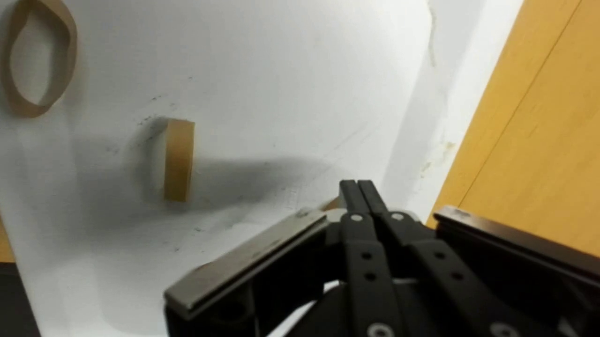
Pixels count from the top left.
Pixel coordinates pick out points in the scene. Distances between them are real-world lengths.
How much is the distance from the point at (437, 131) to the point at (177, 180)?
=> 6.2 in
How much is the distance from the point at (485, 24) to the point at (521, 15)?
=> 8.6 in
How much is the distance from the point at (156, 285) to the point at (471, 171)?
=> 14.9 in
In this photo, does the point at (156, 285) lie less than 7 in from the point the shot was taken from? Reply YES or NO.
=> NO
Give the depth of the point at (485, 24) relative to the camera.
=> 7.1 in
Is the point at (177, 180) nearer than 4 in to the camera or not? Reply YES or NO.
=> NO
